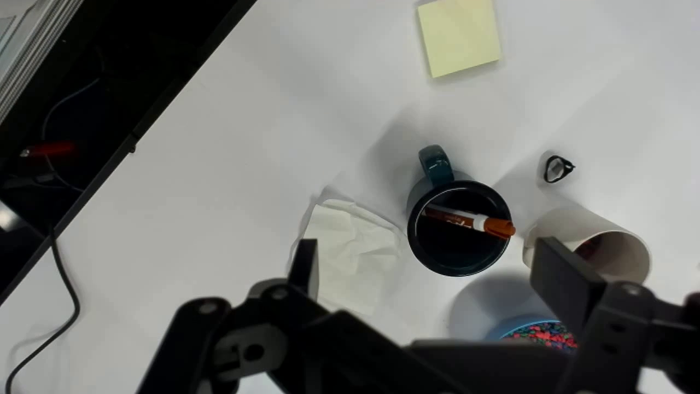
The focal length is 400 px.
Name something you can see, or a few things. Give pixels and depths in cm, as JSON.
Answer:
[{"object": "mug", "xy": [458, 250], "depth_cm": 43.7}]

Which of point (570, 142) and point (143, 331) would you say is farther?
point (143, 331)

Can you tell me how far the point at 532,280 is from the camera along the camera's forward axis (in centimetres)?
16.1

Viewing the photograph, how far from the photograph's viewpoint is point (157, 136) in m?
0.493

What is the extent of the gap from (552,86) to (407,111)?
0.533 ft

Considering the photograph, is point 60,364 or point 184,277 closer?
point 184,277

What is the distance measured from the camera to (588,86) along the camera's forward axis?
1.467 ft

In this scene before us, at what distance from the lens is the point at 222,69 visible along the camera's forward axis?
1.533ft

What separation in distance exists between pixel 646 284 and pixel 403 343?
31.4cm

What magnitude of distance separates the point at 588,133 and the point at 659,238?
0.533 feet

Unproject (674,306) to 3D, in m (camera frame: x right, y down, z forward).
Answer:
(0.093, 0.031, 0.116)

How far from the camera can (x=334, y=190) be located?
49.4cm

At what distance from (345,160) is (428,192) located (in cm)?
13.1

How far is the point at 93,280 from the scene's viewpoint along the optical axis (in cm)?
54.8

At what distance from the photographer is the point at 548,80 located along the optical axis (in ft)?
1.469

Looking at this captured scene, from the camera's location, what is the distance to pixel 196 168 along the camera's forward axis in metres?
0.498

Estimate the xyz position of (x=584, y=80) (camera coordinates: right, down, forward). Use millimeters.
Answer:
(257, -133, 446)

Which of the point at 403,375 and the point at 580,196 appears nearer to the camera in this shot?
the point at 403,375
